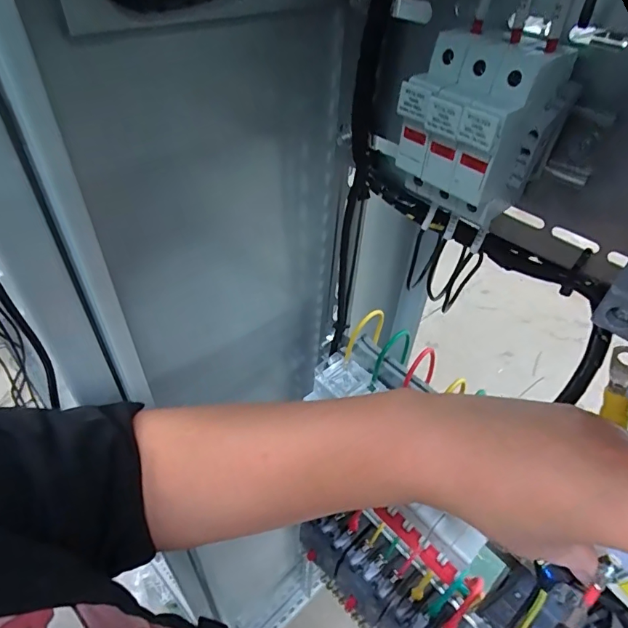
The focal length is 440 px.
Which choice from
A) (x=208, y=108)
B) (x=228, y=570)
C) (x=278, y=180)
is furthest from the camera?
(x=228, y=570)

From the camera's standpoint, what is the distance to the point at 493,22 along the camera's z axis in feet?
0.698

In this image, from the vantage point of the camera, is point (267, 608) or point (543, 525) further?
point (267, 608)

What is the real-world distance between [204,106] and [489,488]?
287mm

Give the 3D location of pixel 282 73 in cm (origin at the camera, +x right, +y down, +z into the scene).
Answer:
(-2.2, -16.7, 30.4)

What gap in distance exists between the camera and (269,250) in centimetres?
44.6

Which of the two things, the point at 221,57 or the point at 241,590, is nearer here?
the point at 221,57

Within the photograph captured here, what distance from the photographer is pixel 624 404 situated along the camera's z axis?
0.226 m

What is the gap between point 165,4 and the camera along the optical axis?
194 millimetres

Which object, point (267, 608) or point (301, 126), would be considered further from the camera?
point (267, 608)

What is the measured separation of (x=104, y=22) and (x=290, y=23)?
13.1 cm

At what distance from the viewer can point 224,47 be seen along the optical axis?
256mm

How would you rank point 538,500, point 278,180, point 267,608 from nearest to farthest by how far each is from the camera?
point 538,500, point 278,180, point 267,608

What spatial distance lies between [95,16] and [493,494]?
0.839 feet

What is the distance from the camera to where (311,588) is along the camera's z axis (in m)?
1.144

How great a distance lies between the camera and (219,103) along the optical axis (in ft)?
0.995

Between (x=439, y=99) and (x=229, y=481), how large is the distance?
0.219 meters

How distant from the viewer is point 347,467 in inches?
8.39

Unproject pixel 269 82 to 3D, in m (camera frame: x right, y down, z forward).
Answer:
(-0.031, -0.162, 0.307)

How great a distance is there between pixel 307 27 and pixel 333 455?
264 mm

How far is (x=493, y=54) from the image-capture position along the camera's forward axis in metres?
0.196

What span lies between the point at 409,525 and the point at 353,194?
0.288m

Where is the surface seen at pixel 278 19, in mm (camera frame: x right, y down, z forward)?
(-22, -178, 267)
